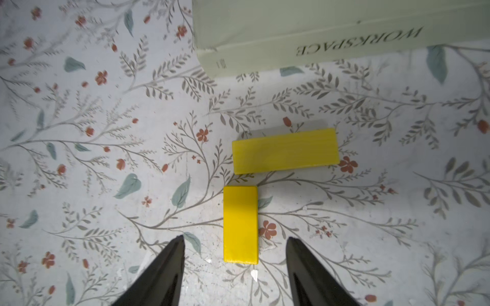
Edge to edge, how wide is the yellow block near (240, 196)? Approx. 1.2 inches
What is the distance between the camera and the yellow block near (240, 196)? Approx. 5.9 inches
